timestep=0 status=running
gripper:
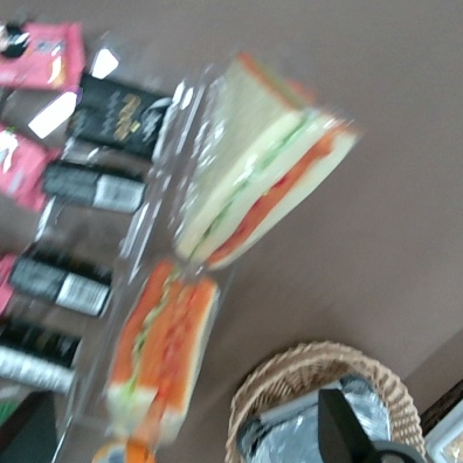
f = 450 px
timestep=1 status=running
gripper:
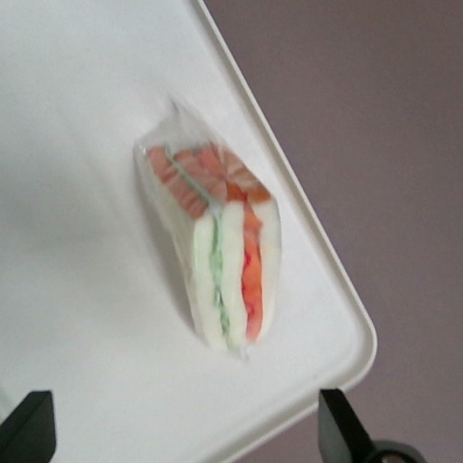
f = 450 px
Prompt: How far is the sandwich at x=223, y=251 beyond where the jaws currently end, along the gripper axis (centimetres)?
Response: 9.1 centimeters

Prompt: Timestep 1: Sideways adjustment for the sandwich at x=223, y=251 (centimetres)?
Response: 1.2 centimeters to the right

